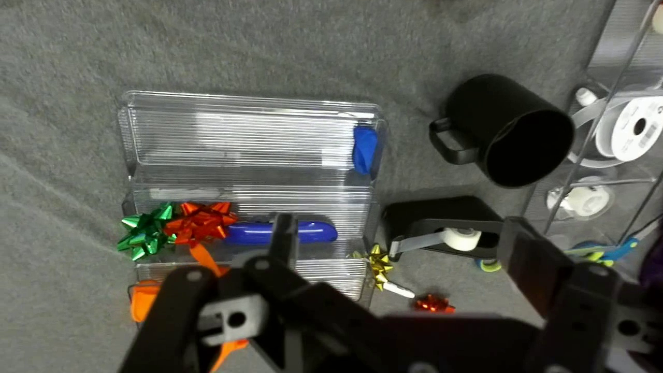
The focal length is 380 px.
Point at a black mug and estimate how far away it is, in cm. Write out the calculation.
Pixel: (516, 132)
Opposite edges: (447, 100), (555, 167)
Size in the image = √((555 - 447)² + (167 - 100)²) = 127 px
Real size ≈ 12.5 cm
Depth = focal length × real size / size in the image = 380 × 12.5 / 127 = 37.4 cm
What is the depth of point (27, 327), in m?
0.508
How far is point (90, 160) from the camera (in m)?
0.390
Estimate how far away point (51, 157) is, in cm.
38.1
